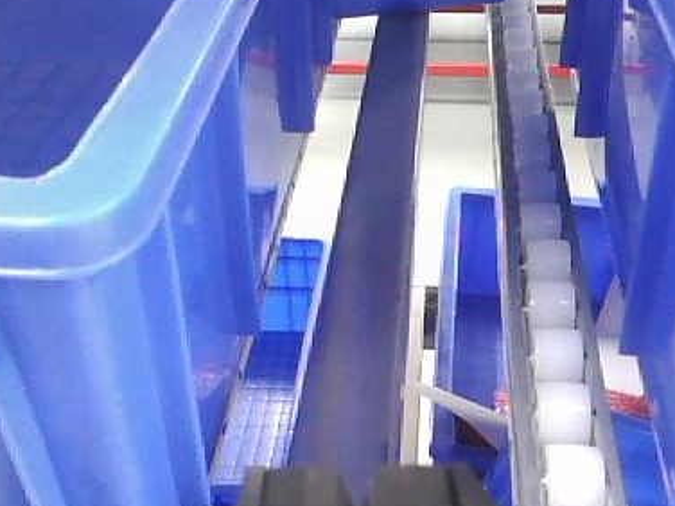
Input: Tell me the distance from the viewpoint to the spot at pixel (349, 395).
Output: About 34.0 cm
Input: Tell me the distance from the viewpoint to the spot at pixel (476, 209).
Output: About 116.5 cm
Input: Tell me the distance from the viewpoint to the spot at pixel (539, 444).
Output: About 35.6 cm
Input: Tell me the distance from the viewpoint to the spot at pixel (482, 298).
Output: About 120.5 cm
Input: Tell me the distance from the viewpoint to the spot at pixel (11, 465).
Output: About 25.6 cm
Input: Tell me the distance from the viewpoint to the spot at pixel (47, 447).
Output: About 24.6 cm
